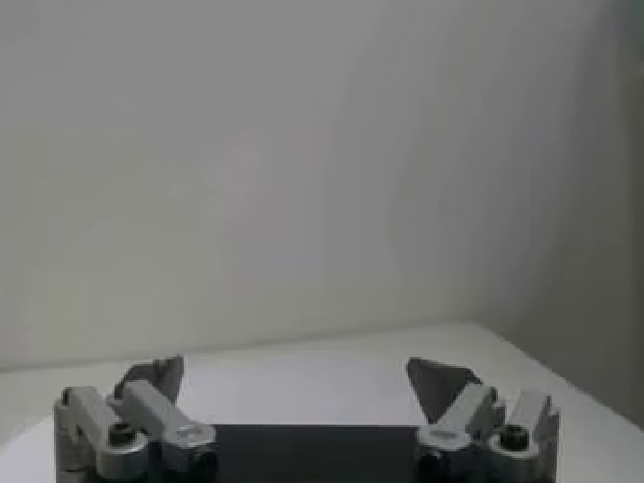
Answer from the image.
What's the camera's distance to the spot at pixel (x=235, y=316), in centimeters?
~68.9 centimeters

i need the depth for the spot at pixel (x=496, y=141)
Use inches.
~28.9 inches

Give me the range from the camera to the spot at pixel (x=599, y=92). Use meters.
~0.753 meters

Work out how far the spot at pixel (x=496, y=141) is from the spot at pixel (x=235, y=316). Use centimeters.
~37.4 centimeters

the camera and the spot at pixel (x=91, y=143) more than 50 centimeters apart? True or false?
True

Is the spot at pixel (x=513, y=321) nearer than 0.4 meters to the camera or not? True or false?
False

